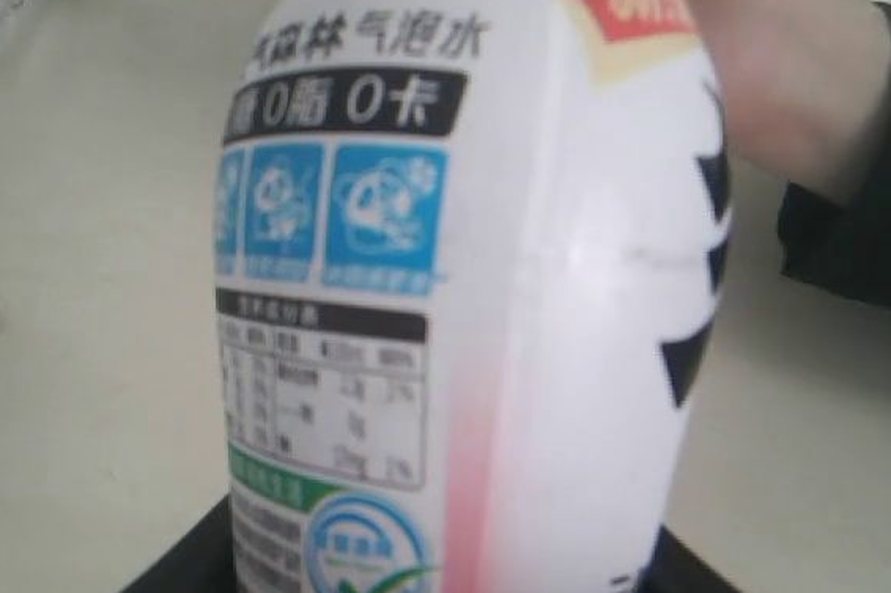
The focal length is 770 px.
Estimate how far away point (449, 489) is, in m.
0.075
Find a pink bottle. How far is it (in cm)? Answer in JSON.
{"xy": [457, 360], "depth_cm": 7.3}
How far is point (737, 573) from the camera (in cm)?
30.4
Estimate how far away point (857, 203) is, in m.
0.230
